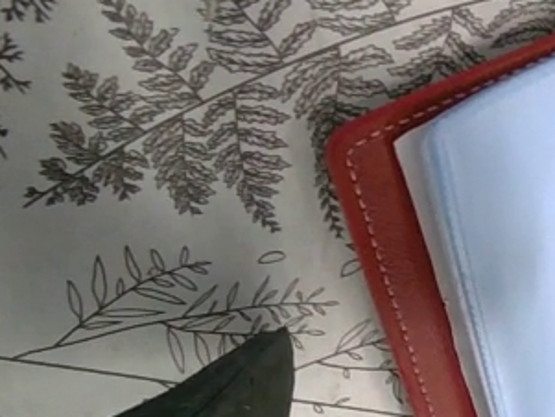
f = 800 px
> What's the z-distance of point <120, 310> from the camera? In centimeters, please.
I'd estimate 14.3 centimeters.
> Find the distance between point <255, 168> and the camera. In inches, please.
The depth is 5.6 inches.
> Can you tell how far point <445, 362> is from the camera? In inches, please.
It's about 6.4 inches away.
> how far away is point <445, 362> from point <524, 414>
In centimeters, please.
About 2.5 centimeters apart.
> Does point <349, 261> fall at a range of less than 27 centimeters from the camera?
yes
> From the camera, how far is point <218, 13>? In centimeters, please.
Depth: 13.0 centimeters.
